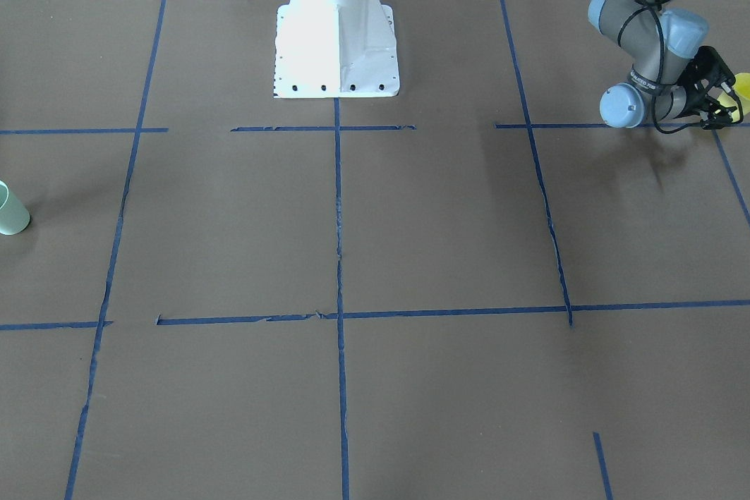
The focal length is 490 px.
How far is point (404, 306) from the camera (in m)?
0.846
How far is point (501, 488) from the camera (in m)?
0.735
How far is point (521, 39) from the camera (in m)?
1.121
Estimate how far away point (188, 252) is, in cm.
87.1
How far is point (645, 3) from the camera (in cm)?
80.2
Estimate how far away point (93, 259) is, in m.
0.854
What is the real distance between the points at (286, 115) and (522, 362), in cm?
66.0
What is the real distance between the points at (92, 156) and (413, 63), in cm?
68.5
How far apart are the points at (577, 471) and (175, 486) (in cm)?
60.2
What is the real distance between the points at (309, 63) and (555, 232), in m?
0.617
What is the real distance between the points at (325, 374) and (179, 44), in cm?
78.9
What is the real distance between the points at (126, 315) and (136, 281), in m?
0.061
